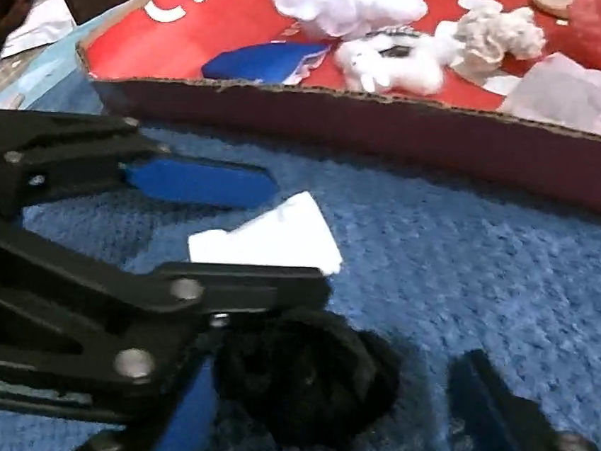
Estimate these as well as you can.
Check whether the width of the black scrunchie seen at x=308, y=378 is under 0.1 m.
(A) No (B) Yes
(B)

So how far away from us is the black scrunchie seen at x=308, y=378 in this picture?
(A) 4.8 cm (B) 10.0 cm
(B)

